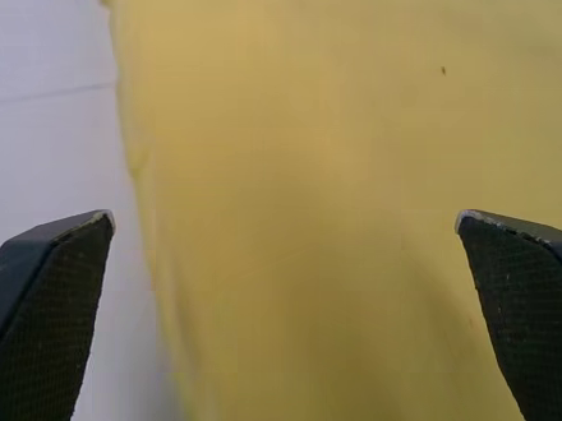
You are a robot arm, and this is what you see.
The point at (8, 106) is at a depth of 19.5 centimeters.
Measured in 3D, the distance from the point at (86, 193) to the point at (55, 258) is 10.5 centimeters.
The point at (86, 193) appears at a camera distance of 16.9 centimeters.
